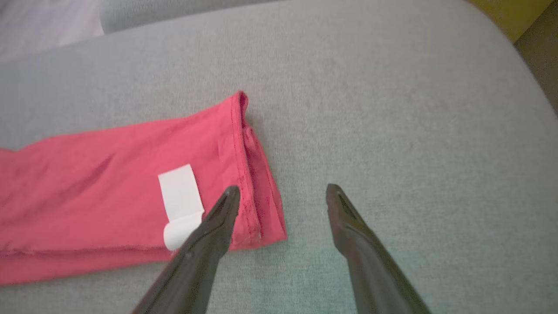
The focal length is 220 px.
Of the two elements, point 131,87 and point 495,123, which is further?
point 131,87

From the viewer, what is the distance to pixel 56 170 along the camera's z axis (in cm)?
17.5

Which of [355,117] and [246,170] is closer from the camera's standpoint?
[246,170]

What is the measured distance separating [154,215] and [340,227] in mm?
129

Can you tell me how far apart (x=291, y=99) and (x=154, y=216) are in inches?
5.86

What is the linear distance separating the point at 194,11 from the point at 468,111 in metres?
0.45

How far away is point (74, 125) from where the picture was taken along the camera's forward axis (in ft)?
0.71

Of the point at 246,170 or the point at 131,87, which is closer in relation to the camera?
the point at 246,170

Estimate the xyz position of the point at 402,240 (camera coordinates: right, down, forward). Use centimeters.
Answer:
(8.7, 4.7, 15.0)

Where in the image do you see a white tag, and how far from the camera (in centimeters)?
(178,196), 14.9 centimeters

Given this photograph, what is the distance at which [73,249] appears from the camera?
0.493ft

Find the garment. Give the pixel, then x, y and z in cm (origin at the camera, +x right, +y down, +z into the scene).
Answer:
(109, 174), at (-13.1, 0.0, 16.3)

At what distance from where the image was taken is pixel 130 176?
0.532ft

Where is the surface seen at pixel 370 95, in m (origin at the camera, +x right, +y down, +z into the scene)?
(0.084, -0.072, 0.195)

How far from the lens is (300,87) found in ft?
0.67

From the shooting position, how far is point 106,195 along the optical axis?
15.9 centimetres

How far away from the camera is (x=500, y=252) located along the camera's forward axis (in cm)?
14.3

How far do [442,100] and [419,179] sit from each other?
0.09 m

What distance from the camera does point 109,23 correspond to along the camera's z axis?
409 mm
